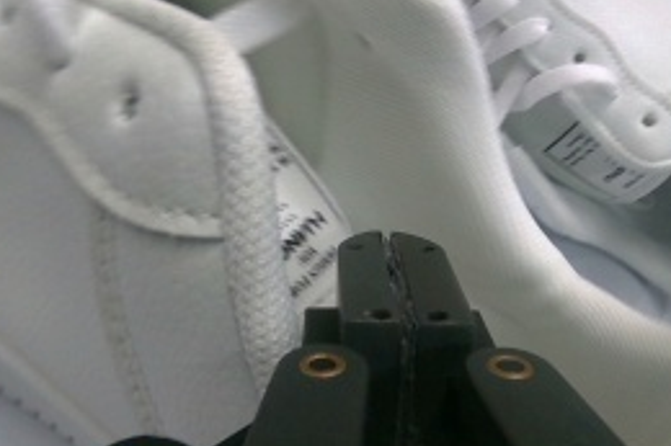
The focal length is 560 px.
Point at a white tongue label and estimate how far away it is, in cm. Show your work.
Position in the image: (587, 161)
Opposite edges: (553, 141), (643, 195)
Span in the image = √((643 − 553)² + (195 − 141)²) = 105 px
Physical span ≈ 3.9 cm
Depth = focal length × physical span / span in the image = 560 × 3.9 / 105 = 20.8 cm
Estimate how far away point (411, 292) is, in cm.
9.4
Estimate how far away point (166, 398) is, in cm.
11.9
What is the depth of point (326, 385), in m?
0.073
